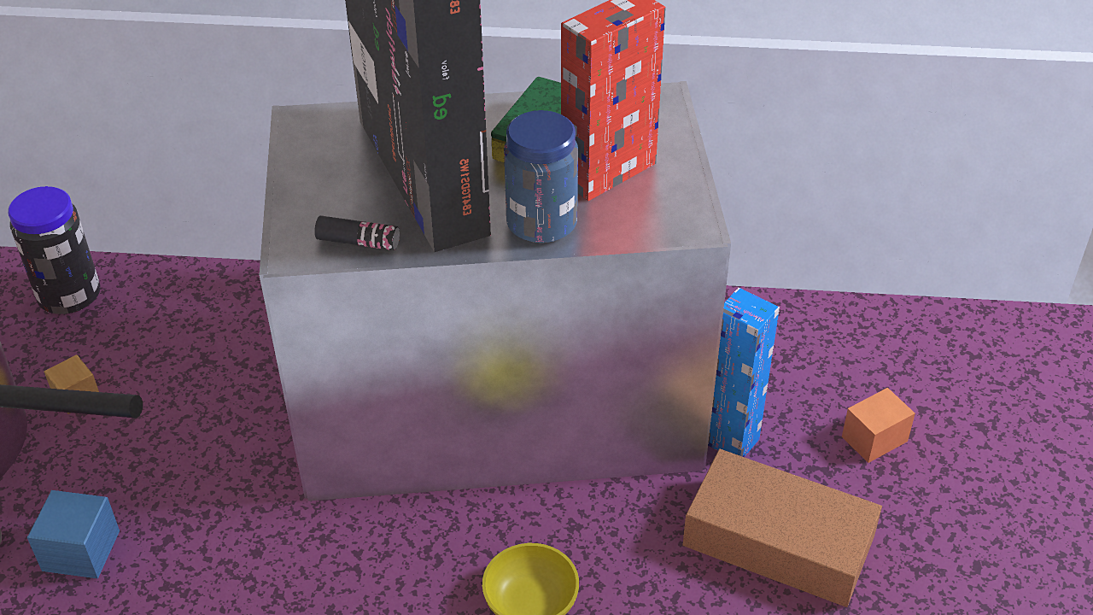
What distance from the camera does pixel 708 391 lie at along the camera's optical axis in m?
1.350

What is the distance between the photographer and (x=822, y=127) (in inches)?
72.48

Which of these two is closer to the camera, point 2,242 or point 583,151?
point 583,151

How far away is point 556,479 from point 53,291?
23.83 inches

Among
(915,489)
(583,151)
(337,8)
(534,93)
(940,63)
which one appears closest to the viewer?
(583,151)

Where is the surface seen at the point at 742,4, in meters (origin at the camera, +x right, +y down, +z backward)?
(0.448, -0.693, -3.241)

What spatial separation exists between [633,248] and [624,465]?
287mm

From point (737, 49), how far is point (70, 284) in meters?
0.845

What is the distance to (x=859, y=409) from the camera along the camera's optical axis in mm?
1433

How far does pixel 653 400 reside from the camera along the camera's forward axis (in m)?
1.352

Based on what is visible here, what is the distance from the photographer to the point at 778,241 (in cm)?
198.4

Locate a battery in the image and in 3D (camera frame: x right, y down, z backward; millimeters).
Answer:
(357,232), at (-161, -64, -1209)

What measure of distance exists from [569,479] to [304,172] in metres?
0.406

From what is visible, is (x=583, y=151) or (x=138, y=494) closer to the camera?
(x=583, y=151)

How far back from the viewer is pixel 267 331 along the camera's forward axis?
5.180 feet

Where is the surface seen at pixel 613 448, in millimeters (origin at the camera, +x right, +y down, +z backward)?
(66, 139, -1397)

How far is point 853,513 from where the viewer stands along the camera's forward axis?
1333 millimetres

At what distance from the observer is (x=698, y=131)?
4.379ft

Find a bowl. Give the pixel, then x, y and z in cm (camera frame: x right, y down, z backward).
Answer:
(530, 581), at (-1.5, 25.8, -133.7)
